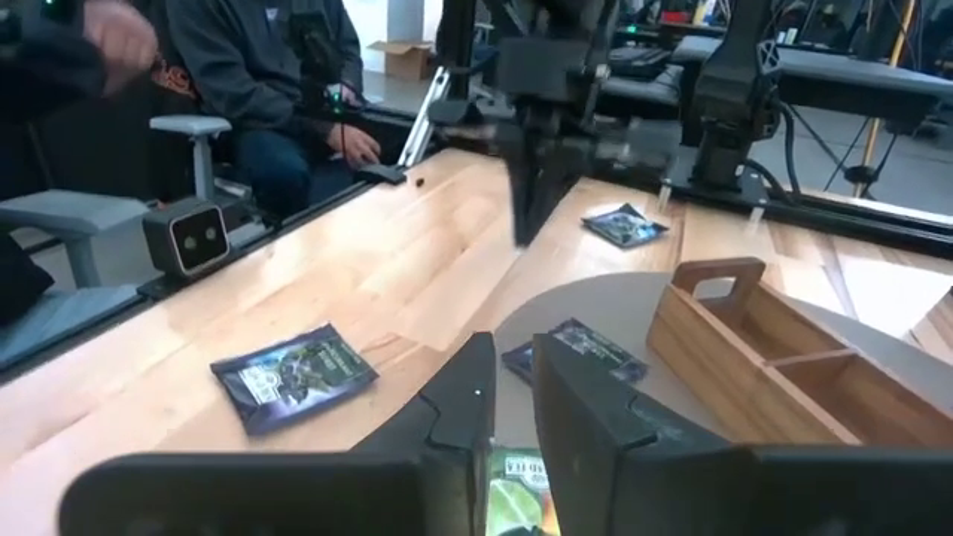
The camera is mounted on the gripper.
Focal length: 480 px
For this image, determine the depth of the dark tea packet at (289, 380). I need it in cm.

27.5 centimetres.

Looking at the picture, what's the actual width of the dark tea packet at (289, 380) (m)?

0.072 metres.

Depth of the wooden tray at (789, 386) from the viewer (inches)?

9.5 inches.

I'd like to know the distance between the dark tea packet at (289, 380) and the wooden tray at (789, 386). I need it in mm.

267 millimetres.

